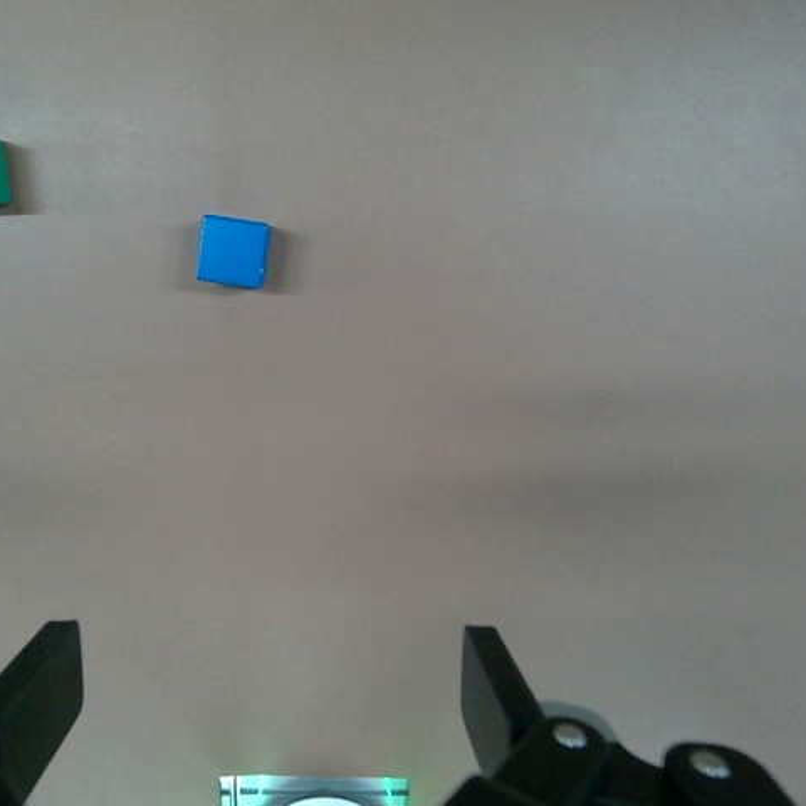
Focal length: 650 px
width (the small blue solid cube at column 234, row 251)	0.050 m
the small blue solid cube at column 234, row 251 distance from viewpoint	0.496 m
